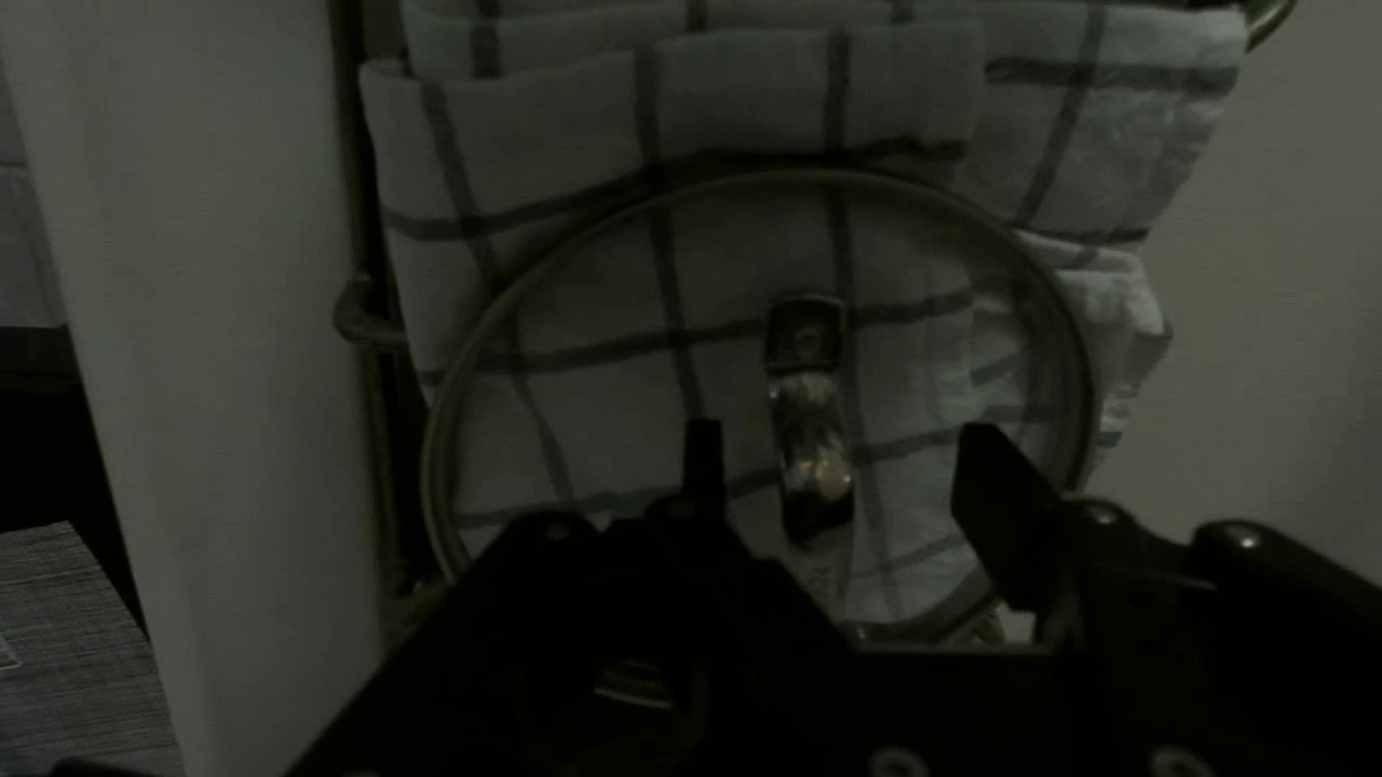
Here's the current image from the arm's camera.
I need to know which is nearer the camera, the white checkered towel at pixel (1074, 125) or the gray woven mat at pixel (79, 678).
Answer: the white checkered towel
